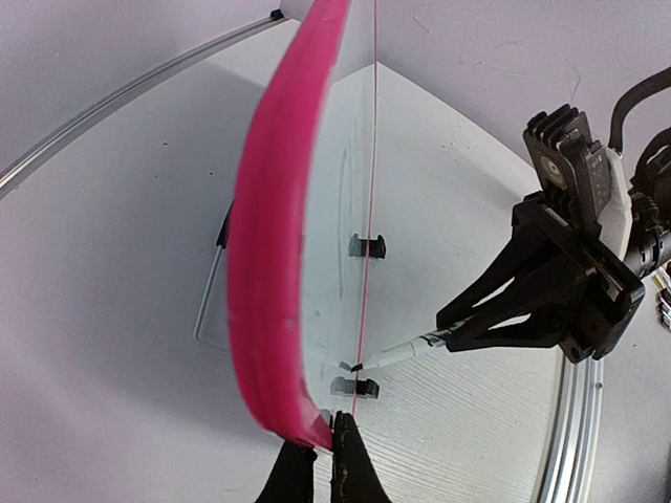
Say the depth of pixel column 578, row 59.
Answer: 48.9cm
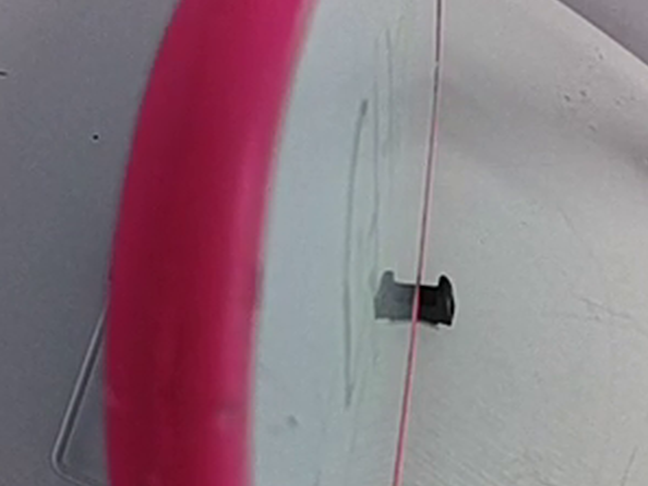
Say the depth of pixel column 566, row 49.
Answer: 64.2cm
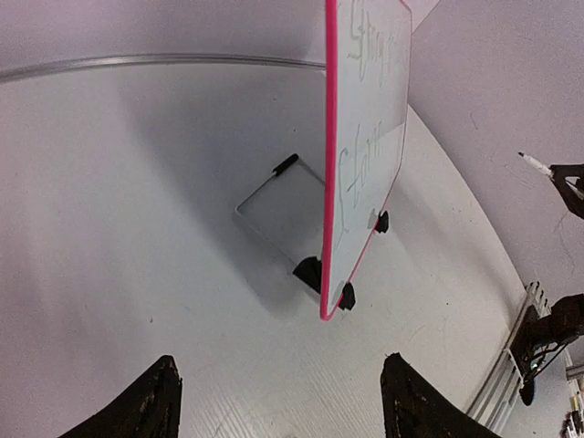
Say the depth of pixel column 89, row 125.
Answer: 32.7cm
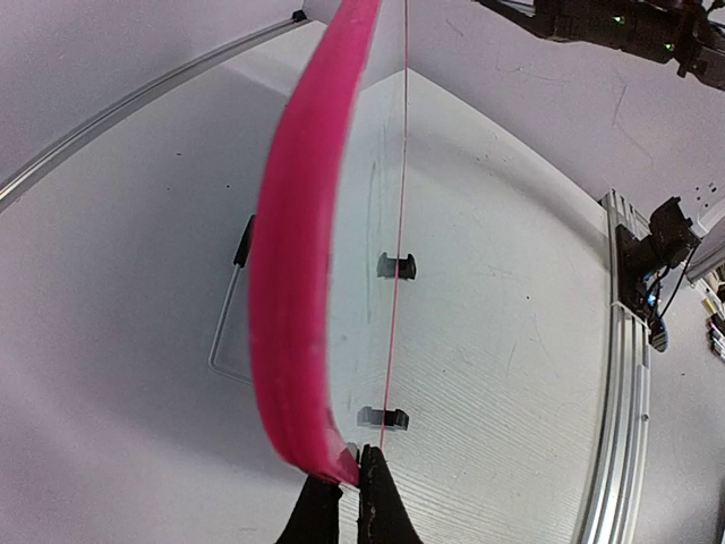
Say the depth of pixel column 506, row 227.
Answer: 50.7cm
